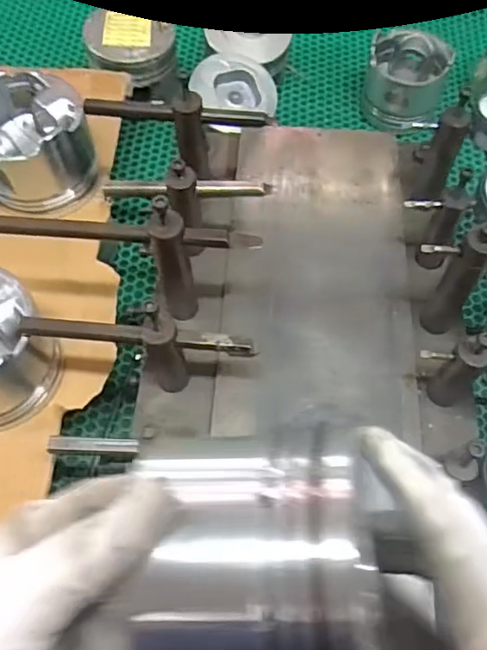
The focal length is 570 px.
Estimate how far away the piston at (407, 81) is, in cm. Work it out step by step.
Edges: (407, 29), (407, 133)
Real size ≈ 12.4 cm
Apparent size = 133 - 29 = 104 px
Distance from the camera = focal length · real size / apparent size = 570 · 12.4 / 104 = 68.0 cm
